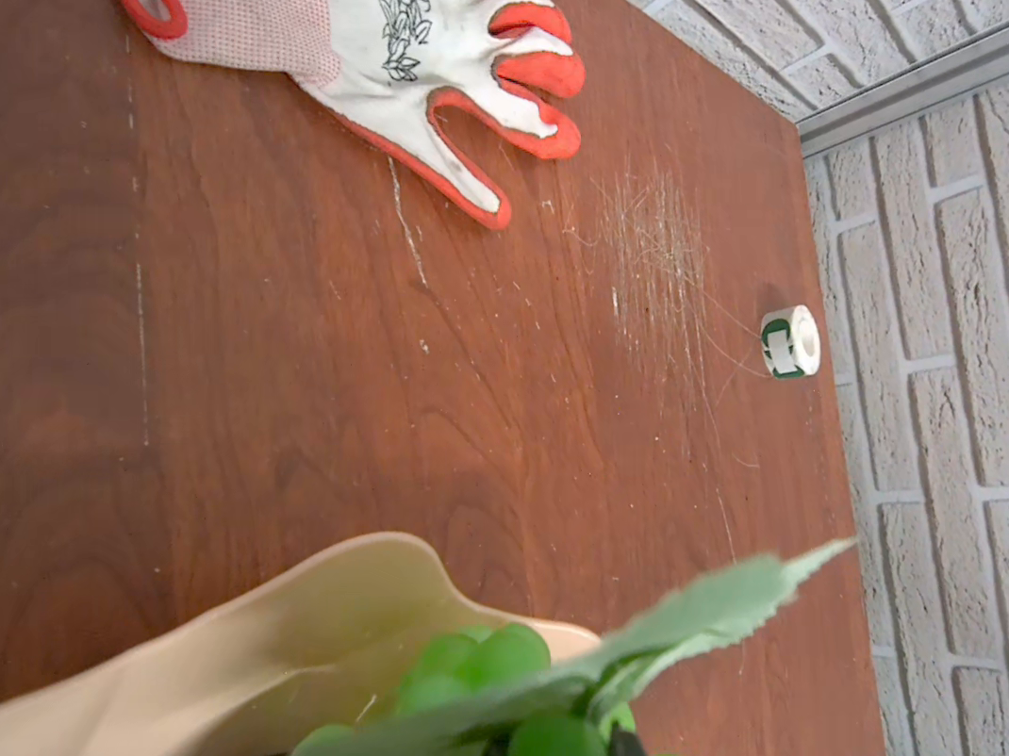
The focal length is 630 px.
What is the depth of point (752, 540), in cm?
45.2
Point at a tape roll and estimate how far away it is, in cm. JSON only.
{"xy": [791, 336], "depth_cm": 50.2}
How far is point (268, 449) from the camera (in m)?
0.217
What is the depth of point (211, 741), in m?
0.165
